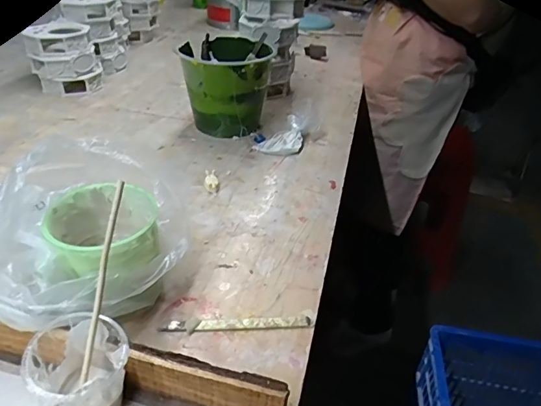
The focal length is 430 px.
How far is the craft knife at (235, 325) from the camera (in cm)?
42.4
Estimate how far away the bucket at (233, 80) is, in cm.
73.4
